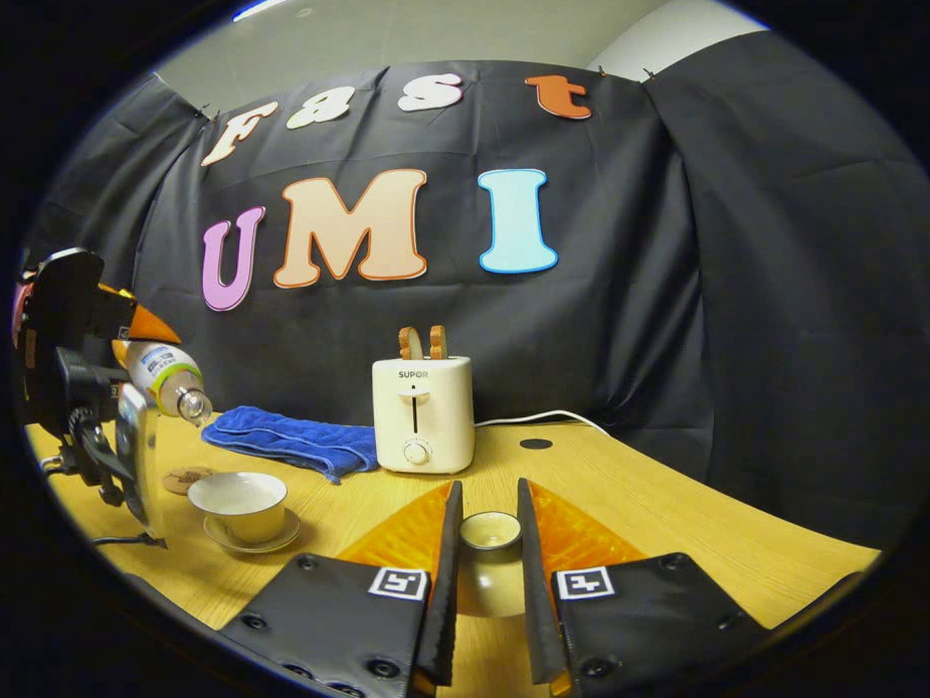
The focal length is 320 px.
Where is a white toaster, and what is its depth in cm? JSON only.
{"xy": [421, 413], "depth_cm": 40.2}
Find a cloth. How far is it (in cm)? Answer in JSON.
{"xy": [293, 442], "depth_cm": 41.3}
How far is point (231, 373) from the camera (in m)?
0.67
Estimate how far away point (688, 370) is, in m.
0.61
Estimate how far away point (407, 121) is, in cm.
70.1
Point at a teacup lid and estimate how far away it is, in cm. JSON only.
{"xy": [490, 567], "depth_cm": 9.5}
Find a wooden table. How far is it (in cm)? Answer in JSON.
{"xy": [655, 522], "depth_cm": 23.7}
